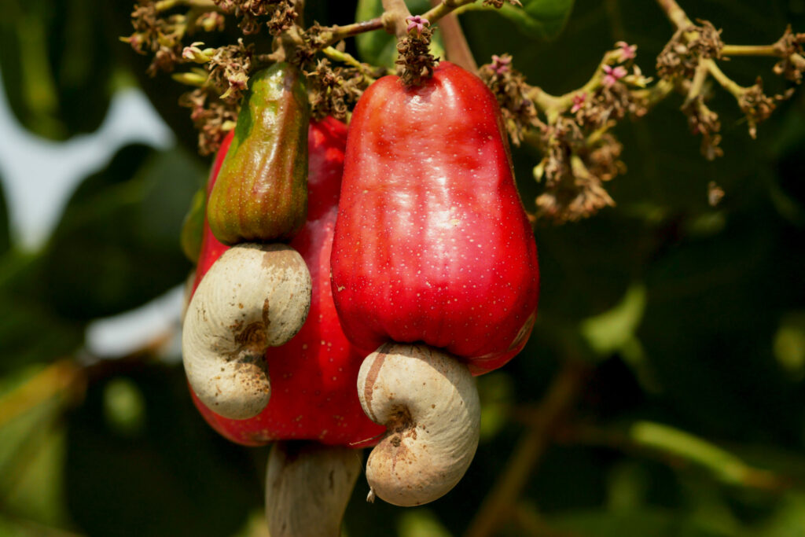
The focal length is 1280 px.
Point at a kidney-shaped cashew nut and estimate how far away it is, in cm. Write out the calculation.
Position in the image: (243, 325)
Edges: (211, 409), (273, 244)
Apparent span = sqrt((273 - 211)^2 + (409 - 244)^2) = 176 px
Physical span ≈ 3.8 cm
Distance = focal length * physical span / apparent span = 1280 * 3.8 / 176 = 27.6 cm
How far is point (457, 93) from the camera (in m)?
0.283
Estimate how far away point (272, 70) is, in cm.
28.9
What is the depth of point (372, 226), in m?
0.276
